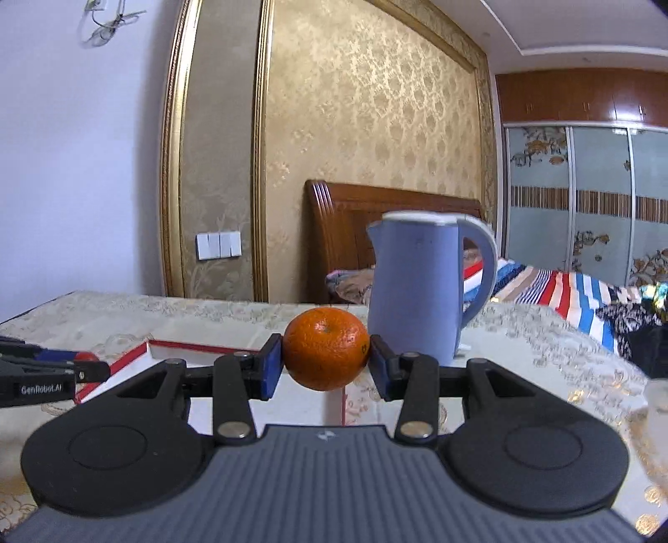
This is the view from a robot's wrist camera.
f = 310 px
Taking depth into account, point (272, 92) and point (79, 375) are 1.33m apart.
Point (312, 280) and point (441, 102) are 1.73m apart.
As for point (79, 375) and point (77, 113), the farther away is point (77, 113).
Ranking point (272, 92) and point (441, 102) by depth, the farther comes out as point (441, 102).
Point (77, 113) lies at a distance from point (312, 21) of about 1.20m.
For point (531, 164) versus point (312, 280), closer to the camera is point (312, 280).
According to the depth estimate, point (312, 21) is 1.25m from the camera.
